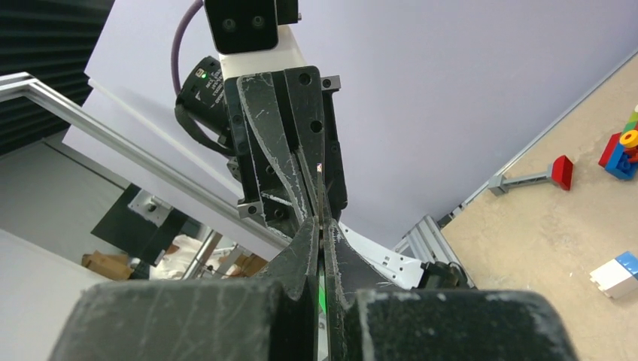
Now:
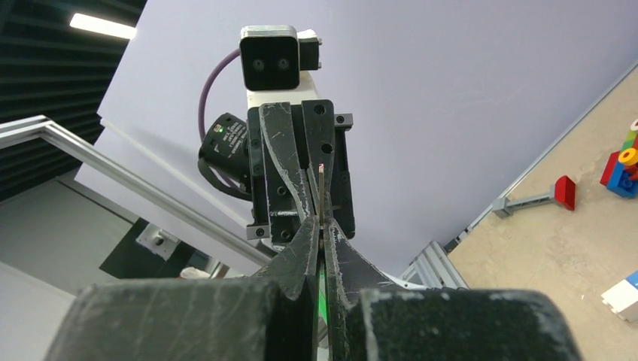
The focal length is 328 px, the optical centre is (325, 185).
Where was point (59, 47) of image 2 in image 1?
out of view
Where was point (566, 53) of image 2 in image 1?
[577, 28]
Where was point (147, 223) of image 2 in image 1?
[138, 189]
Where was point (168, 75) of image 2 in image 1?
[160, 34]
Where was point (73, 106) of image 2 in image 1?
[59, 64]
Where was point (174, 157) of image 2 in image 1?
[167, 122]
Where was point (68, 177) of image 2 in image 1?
[55, 139]
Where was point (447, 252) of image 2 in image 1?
[440, 227]
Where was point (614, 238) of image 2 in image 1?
[606, 218]
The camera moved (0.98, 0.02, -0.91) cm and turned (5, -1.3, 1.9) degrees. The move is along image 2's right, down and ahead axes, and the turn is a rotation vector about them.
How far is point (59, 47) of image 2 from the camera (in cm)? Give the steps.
In image 1: out of view, so can't triangulate
Depth by eye ~ 255.4 cm
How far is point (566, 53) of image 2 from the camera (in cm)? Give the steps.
In image 1: (577, 28)
Lens distortion: small
Corrected for the turn = (577, 28) rotated by (-5, 1.3, -1.9) degrees = (574, 51)
Parallax in x = 574 - 566 = 8 px, too small to triangulate
Depth by eye ~ 69.6 cm
